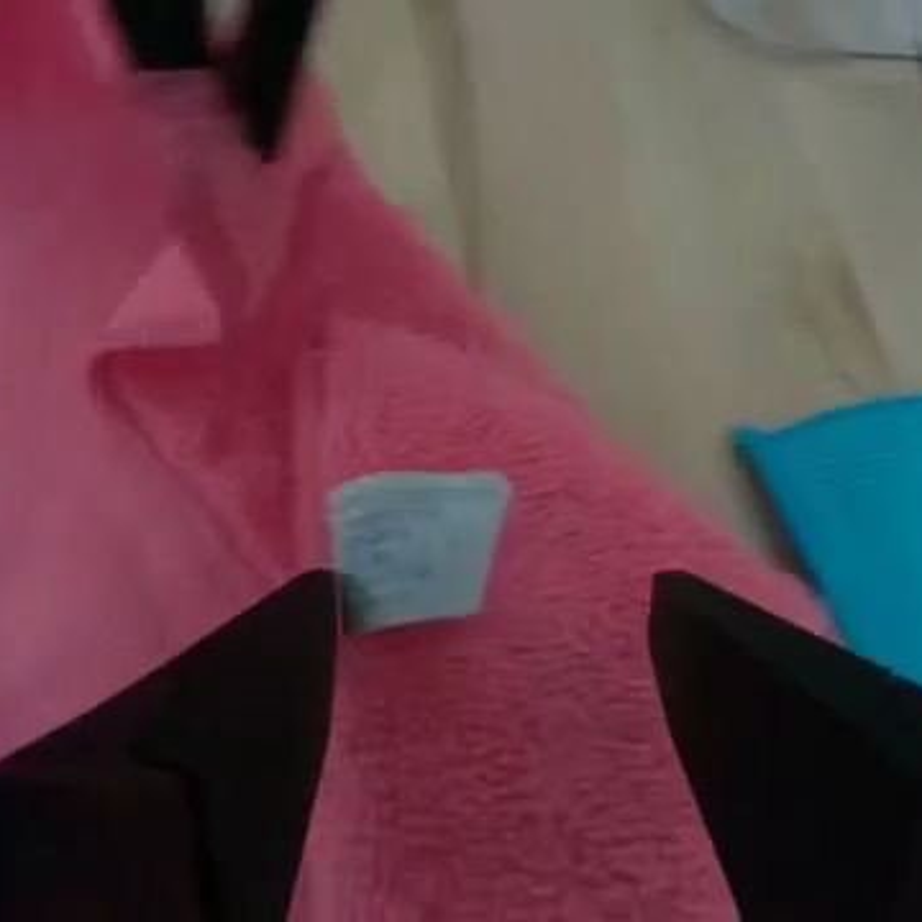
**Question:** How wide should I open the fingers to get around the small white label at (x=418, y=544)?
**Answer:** 24mm

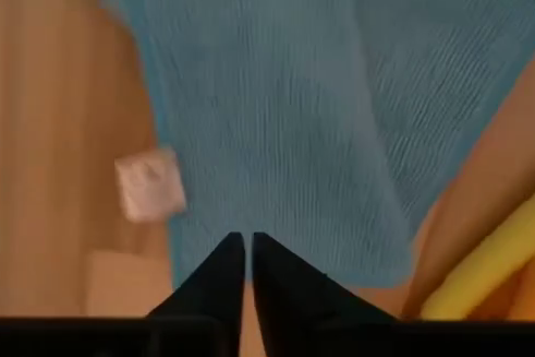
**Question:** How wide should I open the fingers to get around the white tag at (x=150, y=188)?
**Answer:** 23mm

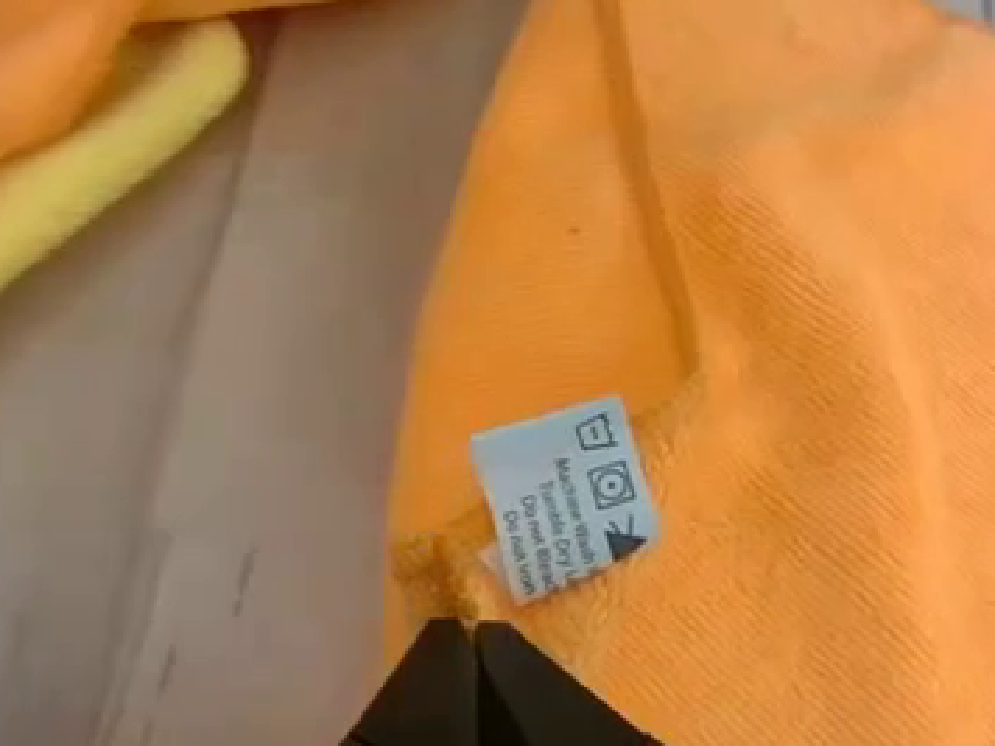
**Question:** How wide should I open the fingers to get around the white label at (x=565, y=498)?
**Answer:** 22mm

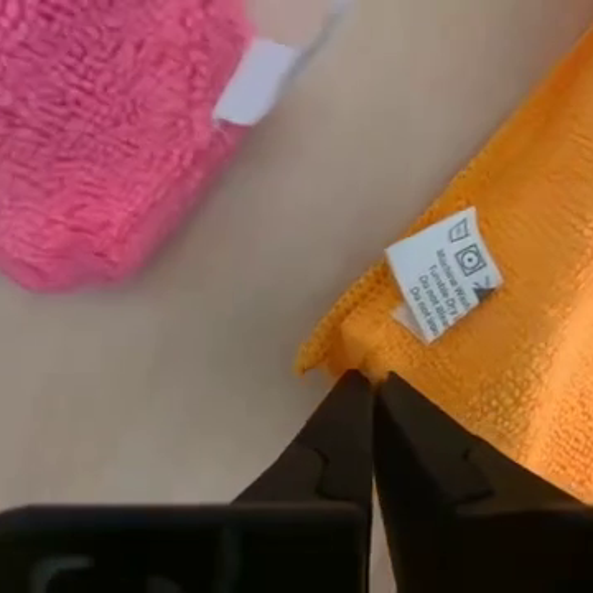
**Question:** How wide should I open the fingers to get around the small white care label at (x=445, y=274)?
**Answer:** 21mm

